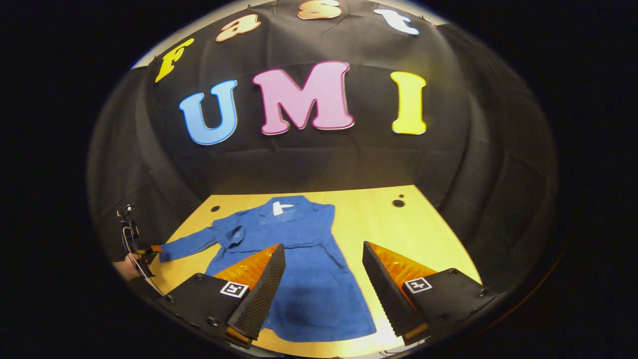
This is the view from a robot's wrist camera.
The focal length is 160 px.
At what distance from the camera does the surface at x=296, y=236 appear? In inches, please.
The camera is 18.6 inches from the surface at x=296, y=236.
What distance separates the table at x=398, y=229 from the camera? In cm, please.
Maybe 45.0 centimeters.
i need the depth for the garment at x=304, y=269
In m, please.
About 0.355 meters.
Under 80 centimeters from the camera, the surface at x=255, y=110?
yes
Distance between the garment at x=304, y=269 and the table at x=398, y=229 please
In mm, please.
My estimate is 322 millimeters.
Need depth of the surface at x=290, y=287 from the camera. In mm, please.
Looks like 301 millimeters.
